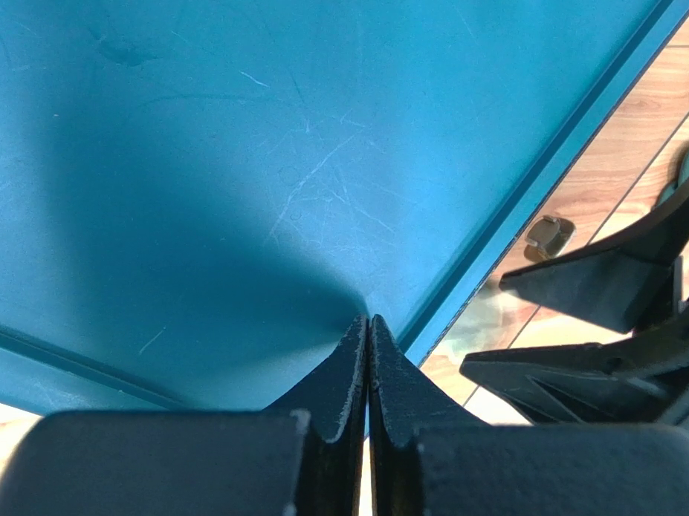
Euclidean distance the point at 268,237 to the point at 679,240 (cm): 21
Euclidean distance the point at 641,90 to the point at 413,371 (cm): 38
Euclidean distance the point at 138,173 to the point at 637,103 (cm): 40
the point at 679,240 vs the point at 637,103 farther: point at 637,103
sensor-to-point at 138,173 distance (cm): 11
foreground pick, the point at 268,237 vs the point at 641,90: point at 268,237
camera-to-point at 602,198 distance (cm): 39
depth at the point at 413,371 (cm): 10
